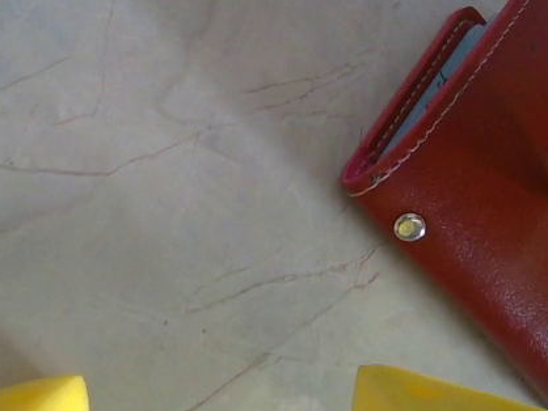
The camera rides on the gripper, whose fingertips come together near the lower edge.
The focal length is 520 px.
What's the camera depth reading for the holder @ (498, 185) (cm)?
11.9 cm
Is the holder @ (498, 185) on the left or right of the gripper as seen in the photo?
Right
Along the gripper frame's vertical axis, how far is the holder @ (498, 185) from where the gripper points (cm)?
Up: 2.3 cm
